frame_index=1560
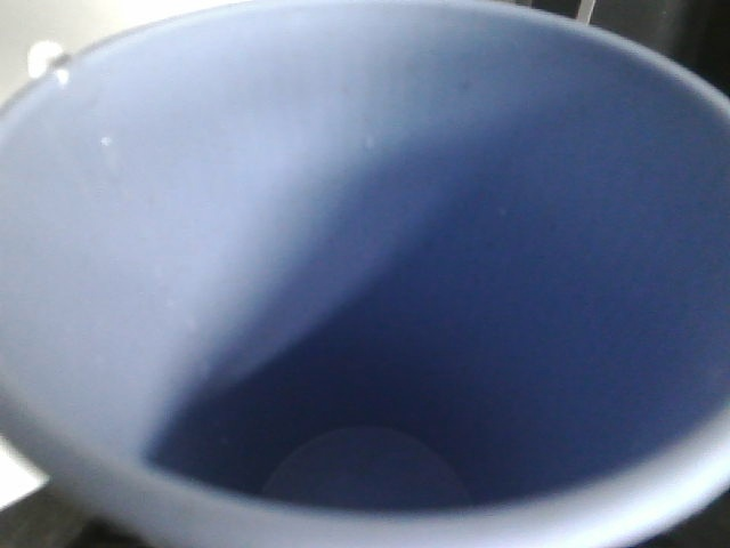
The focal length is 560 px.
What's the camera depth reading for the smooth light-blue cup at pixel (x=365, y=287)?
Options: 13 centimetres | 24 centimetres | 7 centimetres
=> 13 centimetres
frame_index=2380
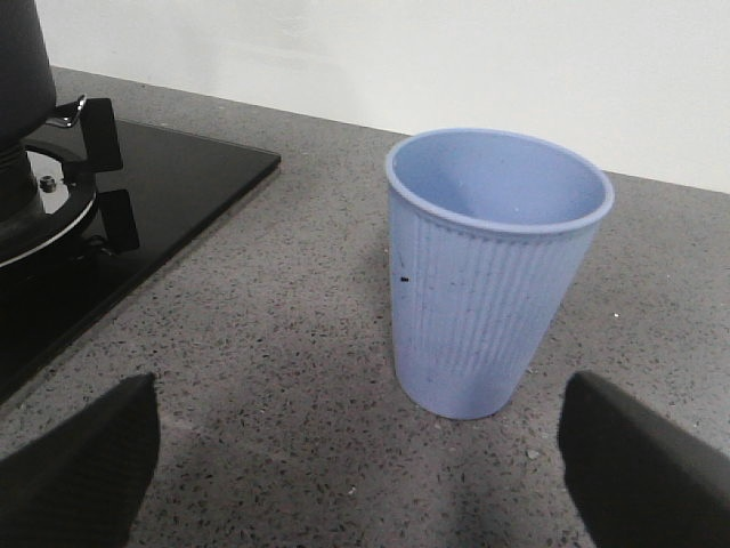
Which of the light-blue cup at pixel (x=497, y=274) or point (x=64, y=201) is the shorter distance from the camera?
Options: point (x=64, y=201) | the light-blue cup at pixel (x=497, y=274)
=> the light-blue cup at pixel (x=497, y=274)
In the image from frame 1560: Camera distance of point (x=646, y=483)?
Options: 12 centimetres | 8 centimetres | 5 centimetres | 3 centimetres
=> 5 centimetres
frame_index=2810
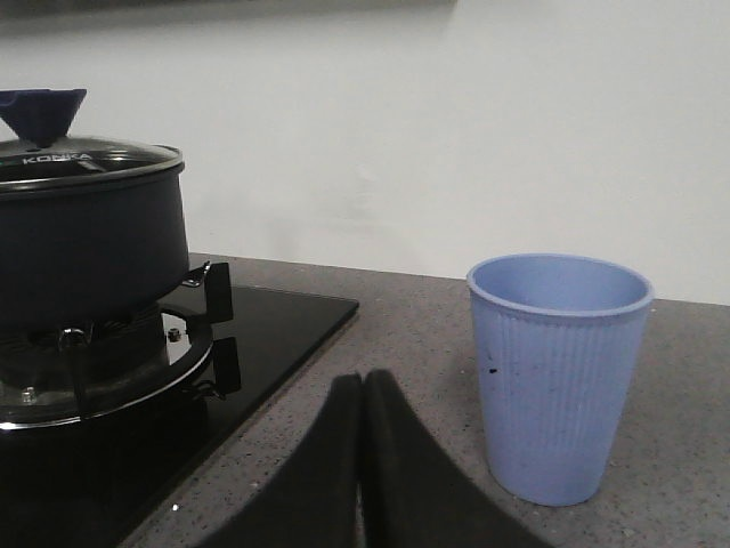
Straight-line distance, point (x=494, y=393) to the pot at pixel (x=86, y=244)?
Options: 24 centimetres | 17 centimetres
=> 24 centimetres
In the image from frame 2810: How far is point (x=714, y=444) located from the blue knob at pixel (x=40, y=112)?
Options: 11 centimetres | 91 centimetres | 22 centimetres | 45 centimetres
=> 45 centimetres
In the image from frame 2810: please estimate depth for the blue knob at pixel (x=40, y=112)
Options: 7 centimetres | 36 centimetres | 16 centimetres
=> 36 centimetres
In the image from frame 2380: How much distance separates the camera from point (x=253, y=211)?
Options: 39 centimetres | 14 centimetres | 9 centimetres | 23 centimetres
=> 39 centimetres
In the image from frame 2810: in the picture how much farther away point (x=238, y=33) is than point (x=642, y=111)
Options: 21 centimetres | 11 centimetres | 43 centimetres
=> 11 centimetres
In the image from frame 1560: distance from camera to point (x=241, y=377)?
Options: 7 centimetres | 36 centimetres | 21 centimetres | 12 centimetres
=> 12 centimetres
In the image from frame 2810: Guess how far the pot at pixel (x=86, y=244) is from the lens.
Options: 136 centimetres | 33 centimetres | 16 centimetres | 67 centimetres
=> 33 centimetres
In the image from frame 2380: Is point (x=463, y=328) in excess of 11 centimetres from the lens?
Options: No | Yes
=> Yes
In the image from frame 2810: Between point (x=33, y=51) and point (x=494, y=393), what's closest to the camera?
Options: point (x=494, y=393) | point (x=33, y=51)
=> point (x=494, y=393)
